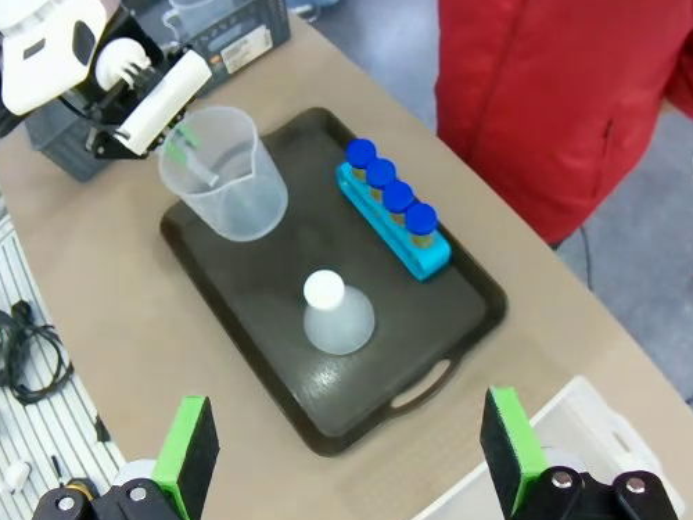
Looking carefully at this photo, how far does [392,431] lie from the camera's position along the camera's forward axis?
55.7cm

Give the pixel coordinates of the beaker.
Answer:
(226, 172)

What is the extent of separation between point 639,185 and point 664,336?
548 mm

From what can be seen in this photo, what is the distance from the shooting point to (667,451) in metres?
0.504

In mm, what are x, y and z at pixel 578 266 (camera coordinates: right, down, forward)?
(751, 23, 1517)

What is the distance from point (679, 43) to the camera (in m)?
0.402

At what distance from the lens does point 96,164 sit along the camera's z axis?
707mm

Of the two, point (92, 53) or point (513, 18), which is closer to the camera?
point (92, 53)

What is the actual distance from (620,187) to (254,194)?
155.8 centimetres

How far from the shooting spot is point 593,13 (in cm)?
40.7

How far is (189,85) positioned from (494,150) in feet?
1.561

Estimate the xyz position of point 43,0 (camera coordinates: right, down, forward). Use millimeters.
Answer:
(-196, -168, 254)

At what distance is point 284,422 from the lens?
1.879ft

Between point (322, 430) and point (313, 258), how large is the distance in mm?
213

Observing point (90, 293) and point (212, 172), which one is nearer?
point (212, 172)

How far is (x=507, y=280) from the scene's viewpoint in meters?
0.603

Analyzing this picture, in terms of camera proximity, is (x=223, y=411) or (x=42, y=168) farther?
(x=42, y=168)

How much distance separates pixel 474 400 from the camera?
559 mm
